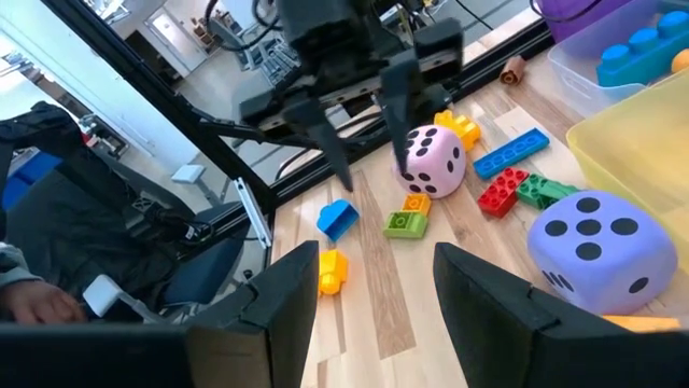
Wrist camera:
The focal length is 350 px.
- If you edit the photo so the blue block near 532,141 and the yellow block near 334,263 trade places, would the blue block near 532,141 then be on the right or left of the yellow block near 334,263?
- left
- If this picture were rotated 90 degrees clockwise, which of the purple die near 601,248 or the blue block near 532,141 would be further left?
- the purple die
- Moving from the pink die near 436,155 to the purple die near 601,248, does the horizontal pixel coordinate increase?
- yes
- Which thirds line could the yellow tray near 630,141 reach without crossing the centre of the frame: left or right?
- right
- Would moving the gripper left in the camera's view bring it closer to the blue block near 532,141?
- no
